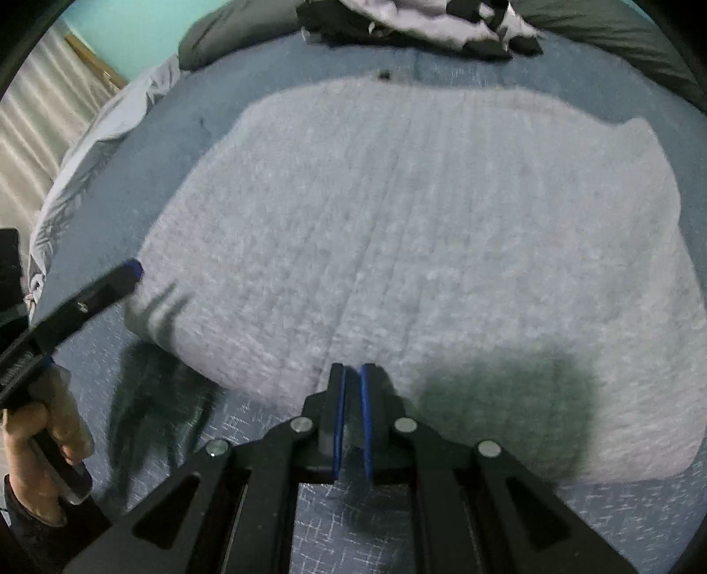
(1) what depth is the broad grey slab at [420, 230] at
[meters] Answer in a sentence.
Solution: Relative to the camera, the broad grey slab at [420, 230] sits at a depth of 0.146 m.
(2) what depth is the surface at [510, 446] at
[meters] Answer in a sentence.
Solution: Relative to the camera, the surface at [510, 446] sits at a depth of 0.091 m.
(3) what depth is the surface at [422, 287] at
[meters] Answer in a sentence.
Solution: Relative to the camera, the surface at [422, 287] sits at a depth of 0.131 m.
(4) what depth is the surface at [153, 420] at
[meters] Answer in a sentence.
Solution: Relative to the camera, the surface at [153, 420] sits at a depth of 0.169 m.
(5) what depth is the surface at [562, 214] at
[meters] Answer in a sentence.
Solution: Relative to the camera, the surface at [562, 214] sits at a depth of 0.127 m.
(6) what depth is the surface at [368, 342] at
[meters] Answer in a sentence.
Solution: Relative to the camera, the surface at [368, 342] sits at a depth of 0.125 m.
